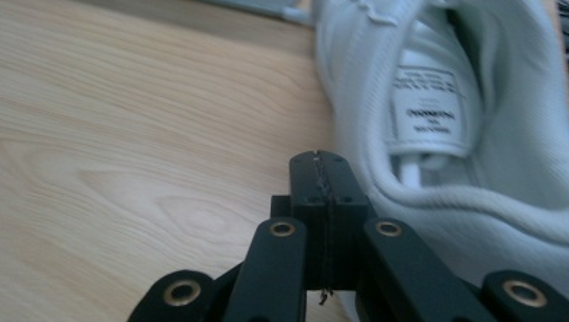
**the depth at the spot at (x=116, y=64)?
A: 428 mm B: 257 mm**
B: 257 mm

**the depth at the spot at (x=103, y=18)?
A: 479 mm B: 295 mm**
B: 295 mm

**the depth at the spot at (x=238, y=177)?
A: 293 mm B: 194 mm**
B: 194 mm

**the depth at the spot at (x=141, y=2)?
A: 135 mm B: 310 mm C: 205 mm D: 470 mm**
B: 310 mm

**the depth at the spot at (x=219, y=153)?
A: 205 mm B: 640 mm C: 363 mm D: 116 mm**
A: 205 mm

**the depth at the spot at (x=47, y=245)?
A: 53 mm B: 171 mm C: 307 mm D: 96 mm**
B: 171 mm

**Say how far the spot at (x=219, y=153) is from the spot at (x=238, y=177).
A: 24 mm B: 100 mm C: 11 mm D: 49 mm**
A: 24 mm

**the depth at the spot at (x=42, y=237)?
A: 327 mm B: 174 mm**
B: 174 mm

